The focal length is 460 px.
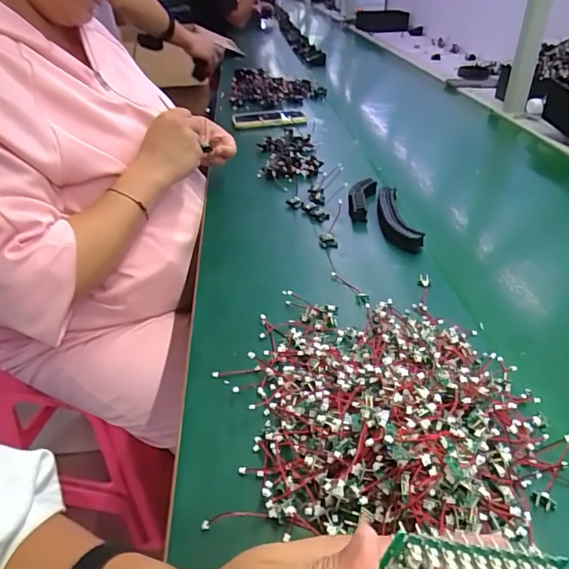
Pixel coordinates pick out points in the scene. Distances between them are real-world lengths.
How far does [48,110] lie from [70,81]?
0.068 metres

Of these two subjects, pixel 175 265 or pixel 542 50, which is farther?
pixel 542 50

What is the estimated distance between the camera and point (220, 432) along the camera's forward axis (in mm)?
397

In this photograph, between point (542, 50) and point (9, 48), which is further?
point (542, 50)

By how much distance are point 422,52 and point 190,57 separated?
1.306m

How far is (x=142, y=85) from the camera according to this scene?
0.779 m

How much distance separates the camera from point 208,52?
129.4cm

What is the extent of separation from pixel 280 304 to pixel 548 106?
0.811 m

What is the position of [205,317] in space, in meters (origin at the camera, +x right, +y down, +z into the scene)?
(-0.087, 0.036, 0.513)

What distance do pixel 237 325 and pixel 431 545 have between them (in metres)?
0.341

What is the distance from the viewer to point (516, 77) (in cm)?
116.7

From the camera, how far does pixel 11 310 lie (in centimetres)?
50.8

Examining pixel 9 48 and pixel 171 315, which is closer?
pixel 9 48

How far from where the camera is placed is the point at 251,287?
0.566m

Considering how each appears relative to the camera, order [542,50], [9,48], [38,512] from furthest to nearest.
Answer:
[542,50]
[9,48]
[38,512]

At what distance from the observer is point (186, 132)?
64.7cm

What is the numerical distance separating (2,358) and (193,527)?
0.549 m

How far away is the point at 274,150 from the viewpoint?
0.914 meters

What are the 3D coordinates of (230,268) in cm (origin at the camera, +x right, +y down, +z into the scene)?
(-7.1, -2.1, 61.2)

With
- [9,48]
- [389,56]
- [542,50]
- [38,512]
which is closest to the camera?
[38,512]

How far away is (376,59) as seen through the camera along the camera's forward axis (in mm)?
2352

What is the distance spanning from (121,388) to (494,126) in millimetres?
1156

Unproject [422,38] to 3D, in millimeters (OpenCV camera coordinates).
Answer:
(754, -1348, 2538)
